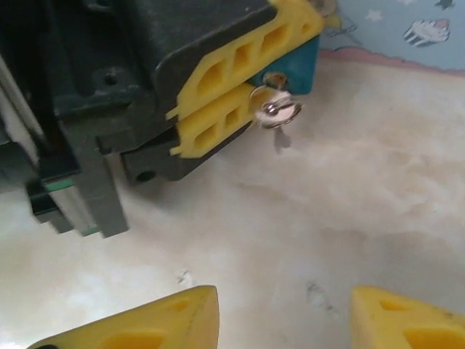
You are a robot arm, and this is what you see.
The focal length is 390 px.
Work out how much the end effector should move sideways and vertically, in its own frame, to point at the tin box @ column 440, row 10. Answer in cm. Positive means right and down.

(5.7, -6.0)

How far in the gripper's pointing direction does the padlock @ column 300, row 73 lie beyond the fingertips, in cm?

5.4

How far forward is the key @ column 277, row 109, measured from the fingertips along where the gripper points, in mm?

54

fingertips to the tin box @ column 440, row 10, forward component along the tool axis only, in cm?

7.9

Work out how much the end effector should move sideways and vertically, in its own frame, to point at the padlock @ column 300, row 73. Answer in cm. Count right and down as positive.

(0.6, -4.3)

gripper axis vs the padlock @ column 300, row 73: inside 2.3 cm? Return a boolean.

false

